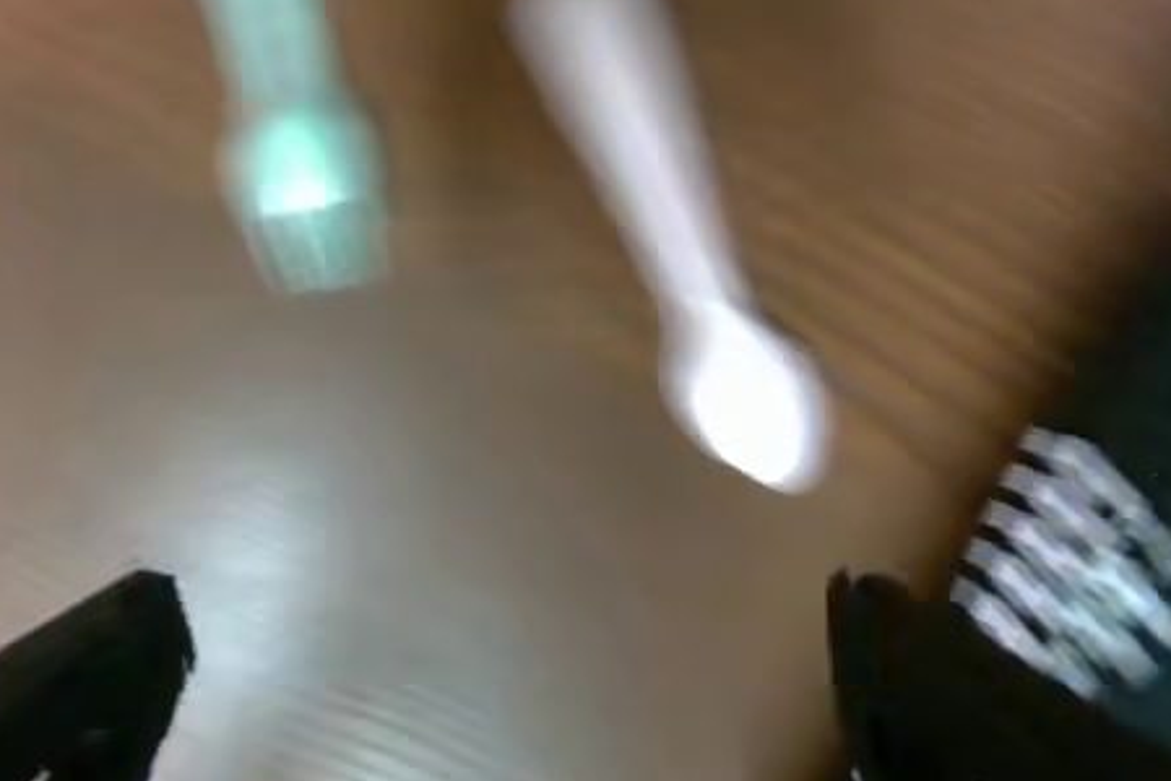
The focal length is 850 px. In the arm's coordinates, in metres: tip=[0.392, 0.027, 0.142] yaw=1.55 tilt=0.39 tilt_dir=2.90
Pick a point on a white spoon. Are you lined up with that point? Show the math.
White spoon: at (599, 48)
Going straight down, the gripper lands at: (447, 399)
Offset right in the picture ≈ 0.041 m
Offset up in the picture ≈ 0.099 m
Picture right, in the arm's axes = (cos(yaw), sin(yaw)) = (cos(1.55), sin(1.55)) = (0.021, 1.000)
Picture up, in the arm's axes = (-sin(yaw), cos(yaw)) = (-1.000, 0.021)
Move = offset right * picture right + offset up * picture up = 0.041 * (0.021, 1.000) + 0.099 * (-1.000, 0.021) = (-0.098, 0.043) m
New position = tip + move = (0.392, 0.027) + (-0.098, 0.043) = (0.294, 0.070) m
Length of the move = sqrt((-0.098)^2 + 0.043^2) = 0.107 m
Lined up (within 0.02 m)? 0.107 >= 0.02, so no
